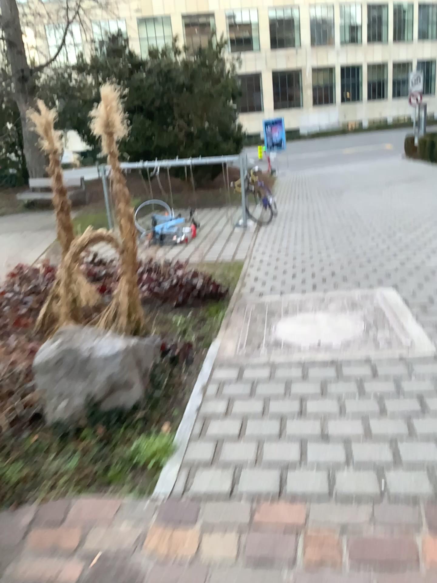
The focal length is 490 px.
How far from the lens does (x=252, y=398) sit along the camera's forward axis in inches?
106

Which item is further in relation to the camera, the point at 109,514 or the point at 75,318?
the point at 75,318

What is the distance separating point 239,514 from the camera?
74.3 inches

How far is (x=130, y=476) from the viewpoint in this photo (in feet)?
7.20

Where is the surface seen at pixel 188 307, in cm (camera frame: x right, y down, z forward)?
(-25, 19, 421)

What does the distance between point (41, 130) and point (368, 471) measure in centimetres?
329

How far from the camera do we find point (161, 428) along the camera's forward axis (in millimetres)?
2504

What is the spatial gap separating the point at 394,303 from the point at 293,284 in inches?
41.1

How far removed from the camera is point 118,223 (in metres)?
3.39

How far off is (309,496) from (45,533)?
106cm

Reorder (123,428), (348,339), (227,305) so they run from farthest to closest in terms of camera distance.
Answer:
(227,305), (348,339), (123,428)

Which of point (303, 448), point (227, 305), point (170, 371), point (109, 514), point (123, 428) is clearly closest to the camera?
point (109, 514)

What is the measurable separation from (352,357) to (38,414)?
6.23ft

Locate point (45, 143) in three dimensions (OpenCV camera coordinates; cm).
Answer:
(-133, -109, 377)

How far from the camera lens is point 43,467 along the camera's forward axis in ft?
7.48

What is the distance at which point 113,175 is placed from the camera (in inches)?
131

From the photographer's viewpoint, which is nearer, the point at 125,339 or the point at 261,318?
the point at 125,339

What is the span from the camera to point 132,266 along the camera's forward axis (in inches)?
138

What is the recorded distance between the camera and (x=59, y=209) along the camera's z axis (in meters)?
3.78

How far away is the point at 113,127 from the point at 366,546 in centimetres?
281

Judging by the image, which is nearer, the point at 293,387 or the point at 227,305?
the point at 293,387

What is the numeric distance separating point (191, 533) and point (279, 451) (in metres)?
0.56

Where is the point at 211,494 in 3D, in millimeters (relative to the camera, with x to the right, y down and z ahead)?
(-25, 887, 2070)
